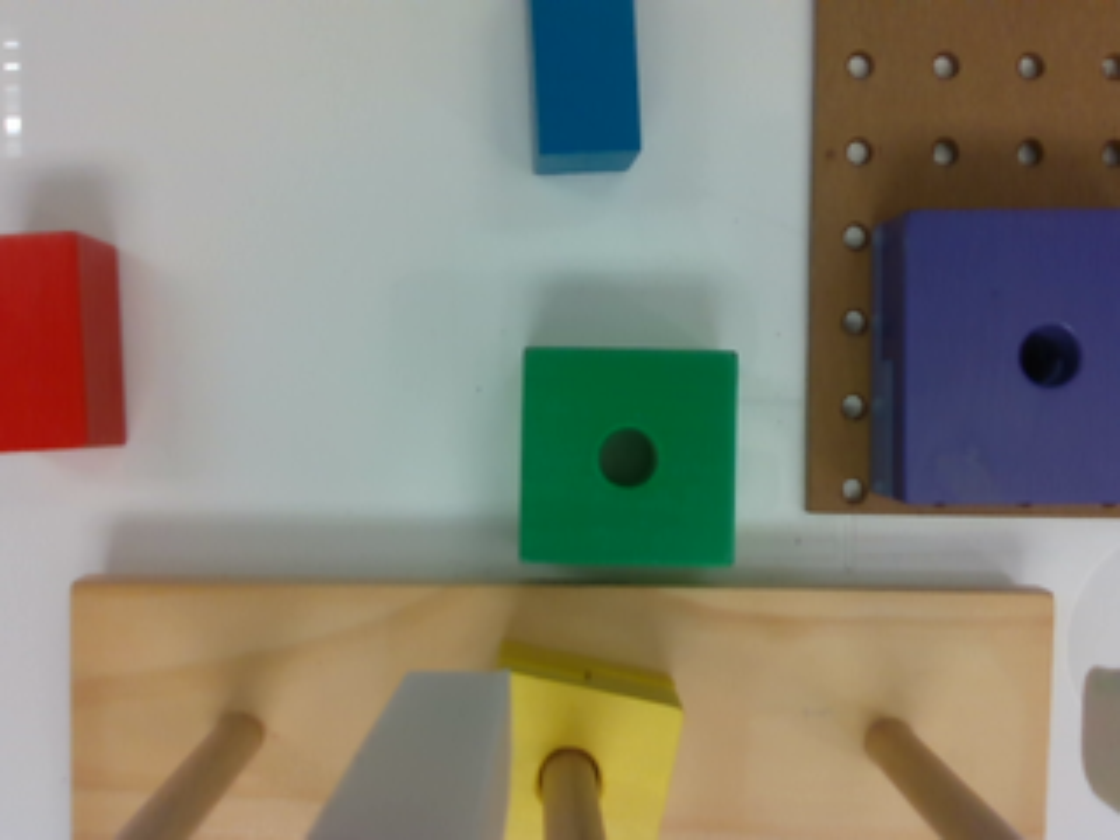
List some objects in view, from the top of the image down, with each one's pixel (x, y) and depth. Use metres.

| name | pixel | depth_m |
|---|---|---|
| blue block | [582, 50] | 0.295 |
| brown pegboard | [918, 103] | 0.321 |
| red block | [61, 348] | 0.296 |
| purple block | [995, 369] | 0.294 |
| green block | [628, 456] | 0.310 |
| yellow block | [624, 719] | 0.278 |

